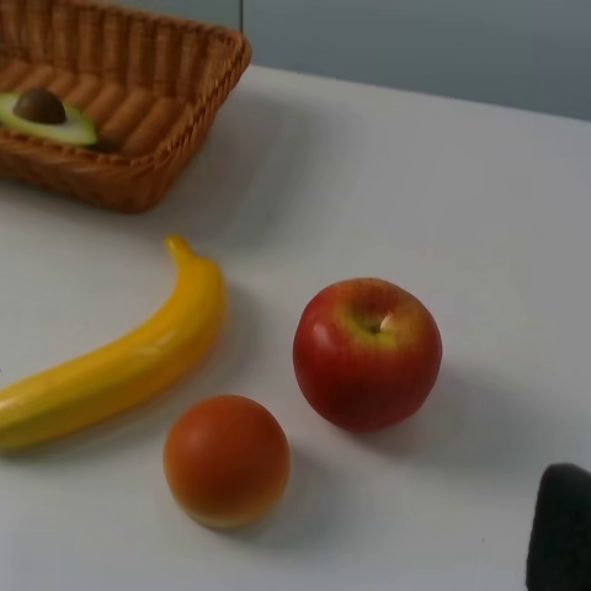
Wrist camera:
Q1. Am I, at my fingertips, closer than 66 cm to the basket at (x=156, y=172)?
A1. yes

